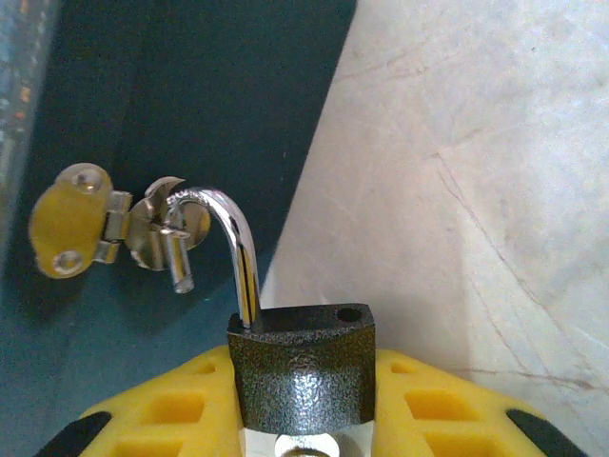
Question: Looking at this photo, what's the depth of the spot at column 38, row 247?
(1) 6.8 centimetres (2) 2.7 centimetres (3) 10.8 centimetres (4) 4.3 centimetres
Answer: (1)

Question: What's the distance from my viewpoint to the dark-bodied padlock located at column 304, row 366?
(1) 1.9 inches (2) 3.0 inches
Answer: (2)

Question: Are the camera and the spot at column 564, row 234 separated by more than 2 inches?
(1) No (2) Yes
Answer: (2)

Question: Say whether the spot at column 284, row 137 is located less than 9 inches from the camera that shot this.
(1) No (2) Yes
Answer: (2)

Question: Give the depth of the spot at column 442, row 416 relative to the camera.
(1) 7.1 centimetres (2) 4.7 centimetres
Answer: (1)

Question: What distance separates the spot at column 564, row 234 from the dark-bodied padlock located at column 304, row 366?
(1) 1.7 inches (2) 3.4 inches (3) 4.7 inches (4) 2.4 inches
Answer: (4)

